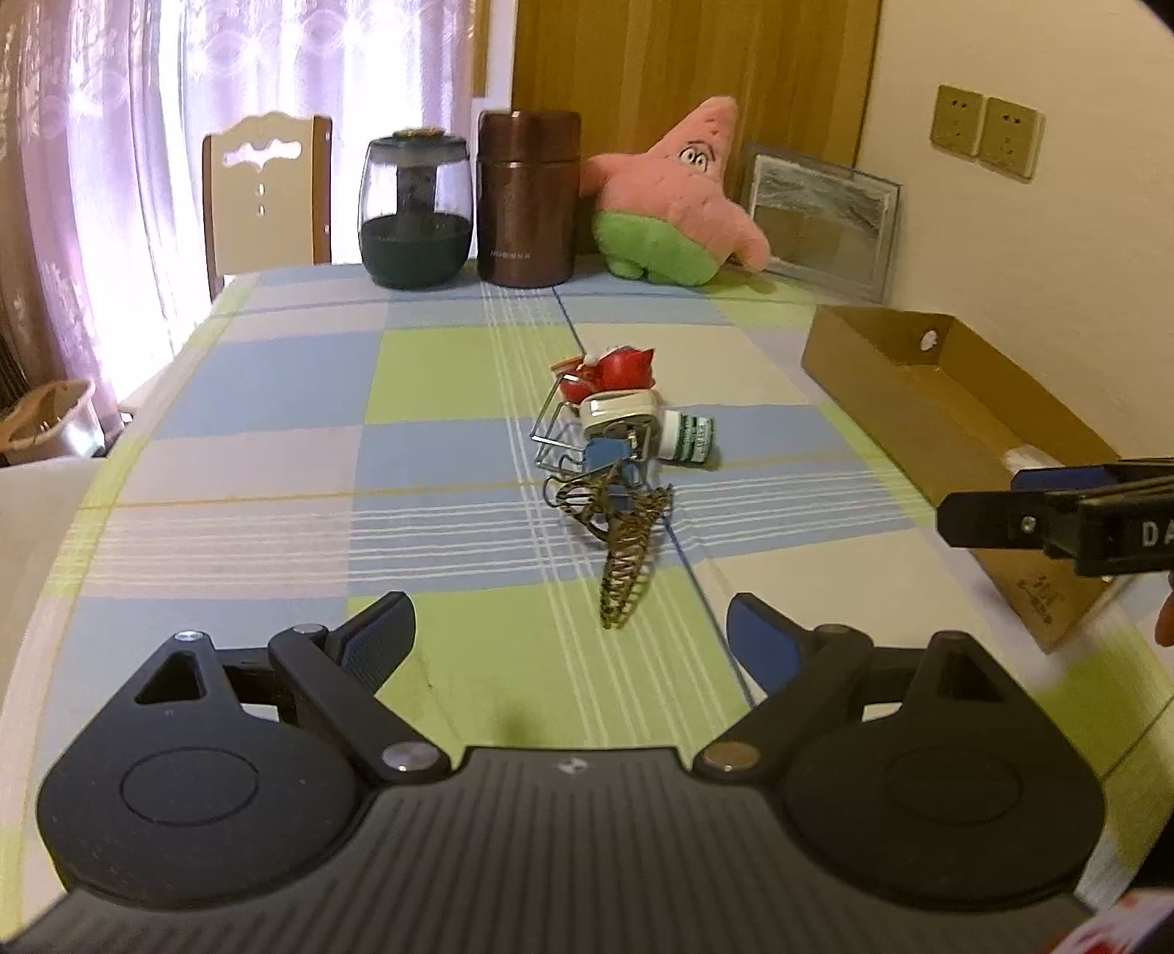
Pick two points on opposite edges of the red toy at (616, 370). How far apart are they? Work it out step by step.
True span ≈ 6.4 cm
Edges: (560, 384), (650, 363)
Span in pixels = √((650 - 560)² + (384 - 363)²) = 92 px
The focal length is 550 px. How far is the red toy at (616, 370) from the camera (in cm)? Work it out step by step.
Distance from the camera = focal length · true span / span in pixels = 550 · 6.4 / 92 = 38.3 cm
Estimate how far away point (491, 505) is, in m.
0.308
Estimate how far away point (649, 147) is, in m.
0.586
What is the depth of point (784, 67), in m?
0.538
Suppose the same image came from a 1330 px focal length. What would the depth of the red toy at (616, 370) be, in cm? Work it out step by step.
Distance from the camera = focal length · true span / span in pixels = 1330 · 6.4 / 92 = 92.5 cm
